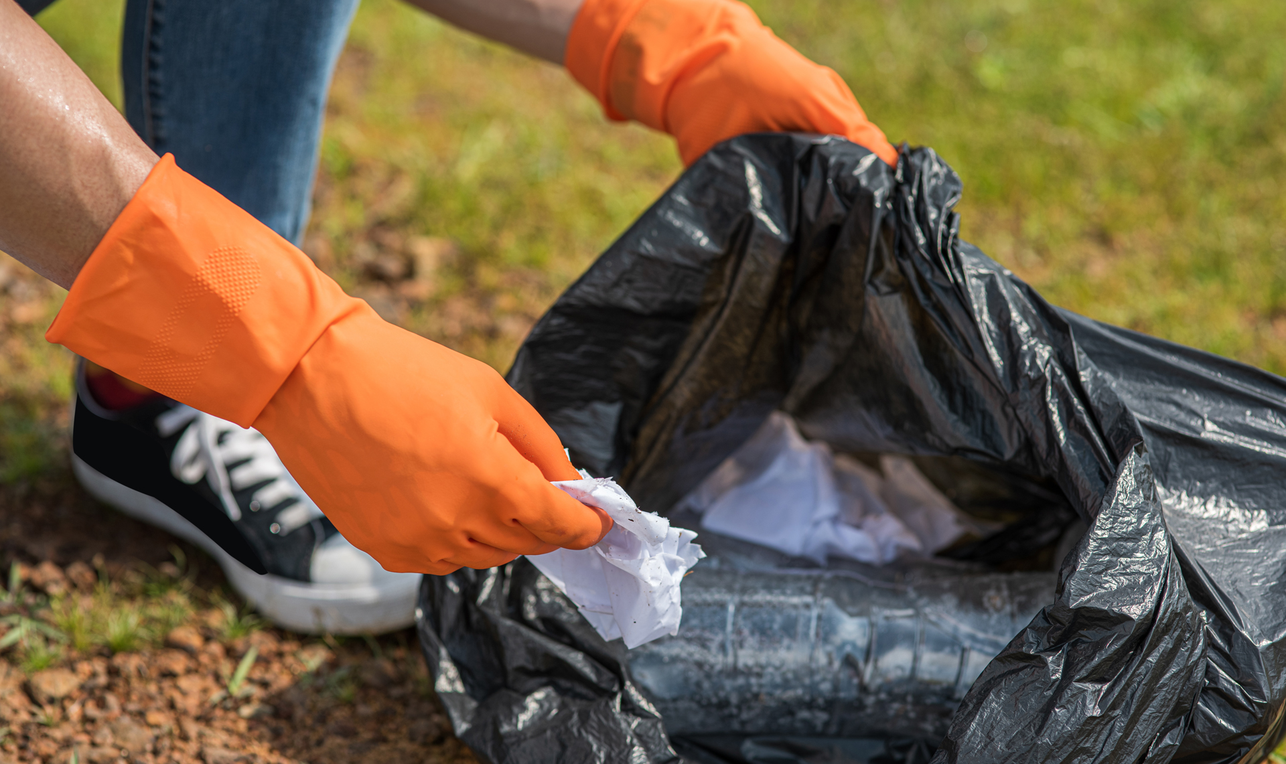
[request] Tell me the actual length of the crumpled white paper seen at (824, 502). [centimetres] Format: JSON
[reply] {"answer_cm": 17.5}
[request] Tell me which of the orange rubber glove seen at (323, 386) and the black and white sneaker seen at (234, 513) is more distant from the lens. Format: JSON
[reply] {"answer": "black and white sneaker"}
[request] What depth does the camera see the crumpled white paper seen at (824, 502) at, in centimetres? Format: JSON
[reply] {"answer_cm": 72.3}
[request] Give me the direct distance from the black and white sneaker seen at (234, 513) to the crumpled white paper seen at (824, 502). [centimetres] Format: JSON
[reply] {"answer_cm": 34.6}
